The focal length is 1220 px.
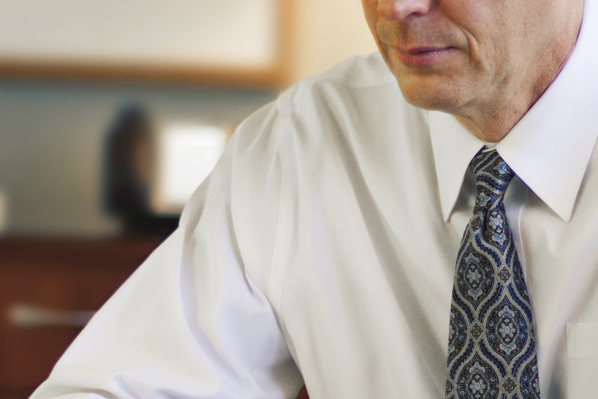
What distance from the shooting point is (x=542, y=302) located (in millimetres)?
1224

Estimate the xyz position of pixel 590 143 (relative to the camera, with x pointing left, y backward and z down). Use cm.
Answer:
(-30, -125, -6)

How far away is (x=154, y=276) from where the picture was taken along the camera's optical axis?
136 cm

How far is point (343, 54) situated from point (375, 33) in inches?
70.6

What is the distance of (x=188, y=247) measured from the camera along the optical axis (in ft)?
4.58

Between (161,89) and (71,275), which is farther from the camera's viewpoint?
(161,89)

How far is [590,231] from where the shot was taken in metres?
1.21

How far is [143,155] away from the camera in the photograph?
2.84 meters

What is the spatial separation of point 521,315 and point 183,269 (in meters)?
0.40

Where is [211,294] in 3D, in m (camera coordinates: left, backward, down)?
(0.10, -1.34, 0.10)

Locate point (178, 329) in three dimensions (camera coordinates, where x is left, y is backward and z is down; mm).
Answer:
(130, -1318, 141)

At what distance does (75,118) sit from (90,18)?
0.82ft

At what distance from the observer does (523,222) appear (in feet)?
4.11

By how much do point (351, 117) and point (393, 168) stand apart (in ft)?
0.34

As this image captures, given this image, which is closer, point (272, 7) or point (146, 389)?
point (146, 389)

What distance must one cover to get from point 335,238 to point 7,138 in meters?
1.87

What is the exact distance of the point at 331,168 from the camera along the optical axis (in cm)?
138

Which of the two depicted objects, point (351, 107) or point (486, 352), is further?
point (351, 107)

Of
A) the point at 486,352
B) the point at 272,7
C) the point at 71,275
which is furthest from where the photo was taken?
the point at 272,7

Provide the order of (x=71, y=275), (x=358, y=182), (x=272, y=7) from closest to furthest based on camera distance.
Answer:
(x=358, y=182) → (x=71, y=275) → (x=272, y=7)

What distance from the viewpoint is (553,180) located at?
1237 mm

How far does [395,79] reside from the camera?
54.5 inches

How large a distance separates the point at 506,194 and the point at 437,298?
5.4 inches
